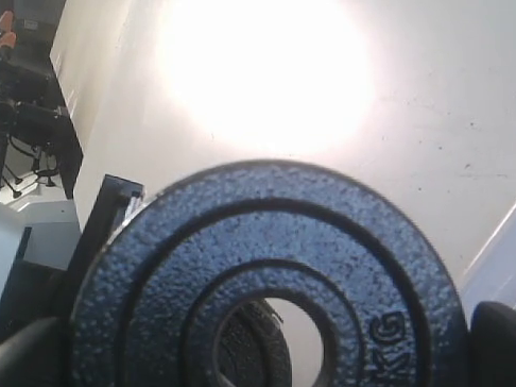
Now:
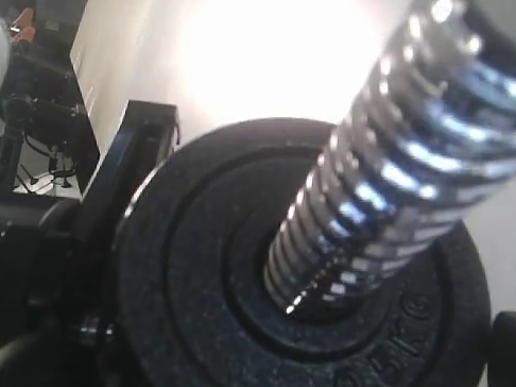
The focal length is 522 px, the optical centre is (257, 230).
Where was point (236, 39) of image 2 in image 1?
[197, 69]
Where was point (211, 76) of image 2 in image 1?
[177, 100]
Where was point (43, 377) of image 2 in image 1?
on the gripper
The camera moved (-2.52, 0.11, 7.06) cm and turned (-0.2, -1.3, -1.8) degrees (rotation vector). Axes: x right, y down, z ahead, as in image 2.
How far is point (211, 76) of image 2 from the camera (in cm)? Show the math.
Match in image 1: (177, 100)
Lens distortion: small
Corrected for the turn = (177, 100) rotated by (0.2, 1.3, 1.8) degrees = (193, 96)
Disparity in y = 96 - 76 = 20 px
Pixels from centre = 96 - 230 = -134 px
Depth = (focal length * move down - pixels from centre * move ahead) / disparity = (522 * 0.11 - (-134) * 7.06) / 20 = (57.42 - (-946.04)) / 20 = 1003.46 / 20 = 50.2 cm
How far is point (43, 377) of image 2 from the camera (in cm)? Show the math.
Match in image 1: it moves with the camera, so can't triangulate
Depth: about 8.3 cm
